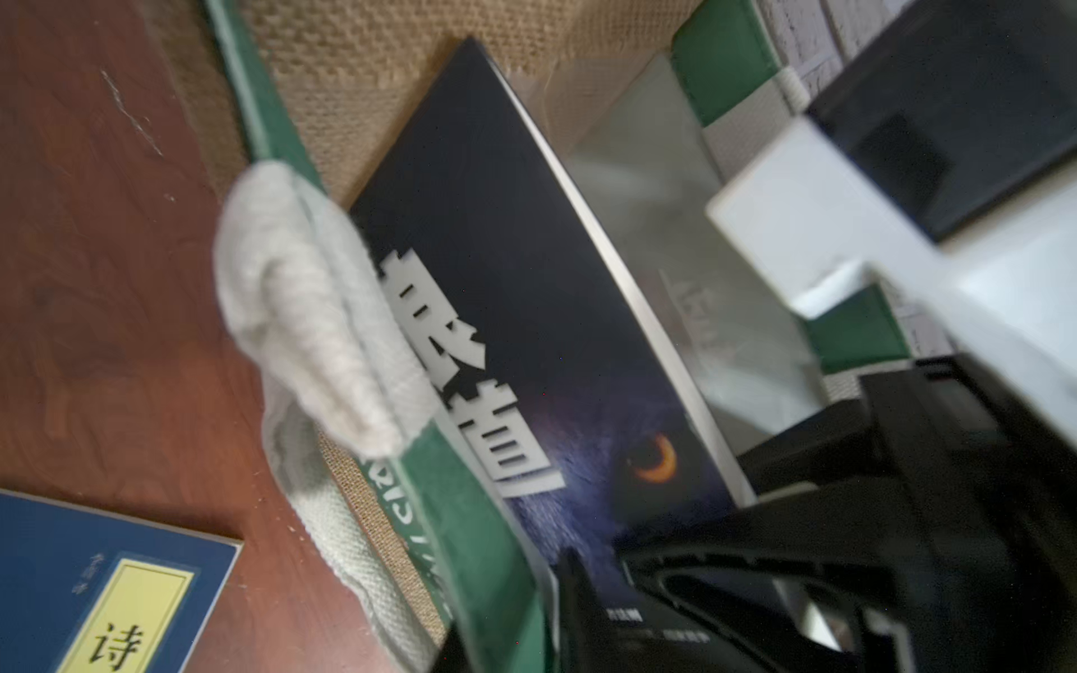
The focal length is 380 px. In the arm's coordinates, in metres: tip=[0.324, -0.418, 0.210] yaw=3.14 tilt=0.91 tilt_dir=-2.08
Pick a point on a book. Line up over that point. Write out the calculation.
Book: at (110, 582)
Where the gripper would land: (532, 557)
Offset right in the image ≈ -0.122 m
Offset up in the image ≈ -0.030 m
Image right, in the arm's axes = (cos(yaw), sin(yaw)) = (cos(3.14), sin(3.14)) = (-1.000, 0.002)
Image up, in the arm's axes = (-sin(yaw), cos(yaw)) = (-0.002, -1.000)
Move = offset right × image right + offset up × image up = -0.122 × (-1.000, 0.002) + (-0.030) × (-0.002, -1.000) = (0.122, 0.030) m
Goal = tip + move = (0.324, -0.418) + (0.122, 0.030) = (0.446, -0.388) m
Length of the move = √(0.122² + 0.030²) = 0.126 m
Lined up before the move (within 0.02 m)? 0.126 ≥ 0.02, so no
